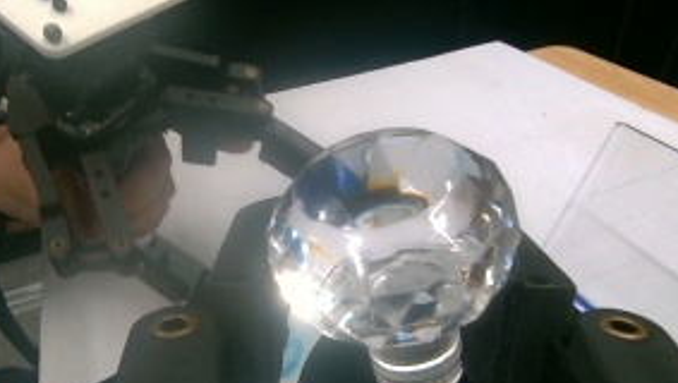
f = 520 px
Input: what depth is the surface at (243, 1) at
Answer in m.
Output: The surface at (243, 1) appears at a camera distance of 1.083 metres.
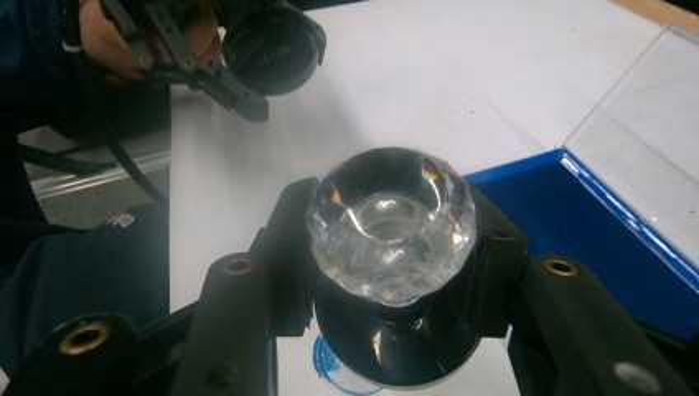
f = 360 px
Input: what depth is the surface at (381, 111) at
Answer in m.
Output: The surface at (381, 111) appears at a camera distance of 0.301 metres.
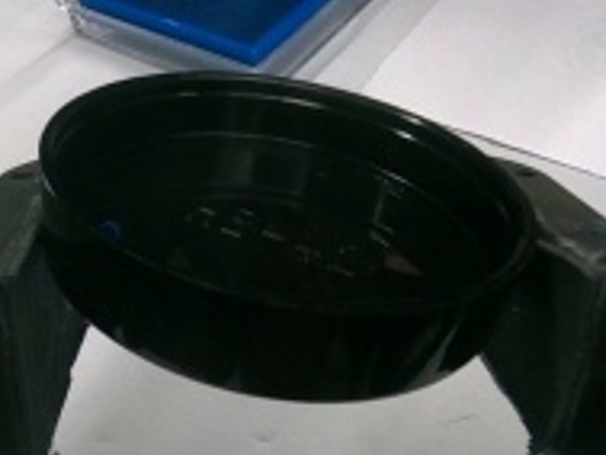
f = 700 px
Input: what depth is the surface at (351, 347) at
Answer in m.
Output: The surface at (351, 347) appears at a camera distance of 0.072 metres.
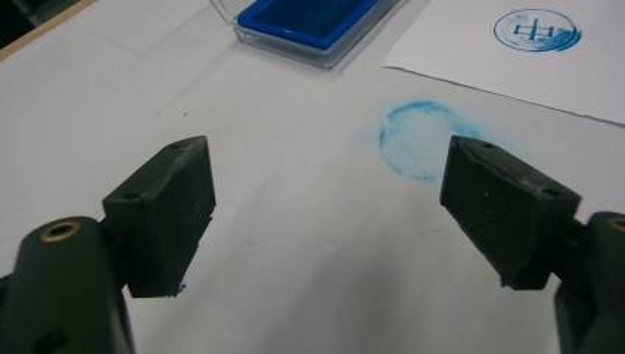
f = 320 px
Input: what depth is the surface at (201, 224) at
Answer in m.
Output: The surface at (201, 224) appears at a camera distance of 0.095 metres.
